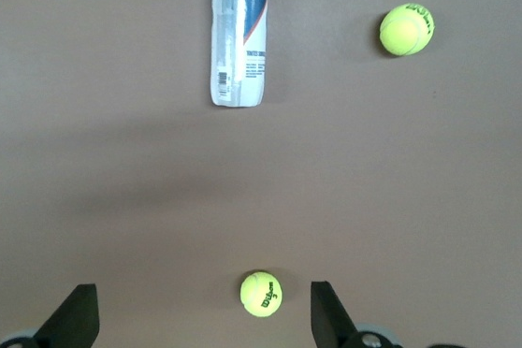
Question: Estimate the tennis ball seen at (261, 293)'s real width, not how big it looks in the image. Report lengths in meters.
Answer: 0.069 meters

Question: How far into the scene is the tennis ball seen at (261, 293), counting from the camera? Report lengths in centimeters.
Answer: 57.8 centimeters

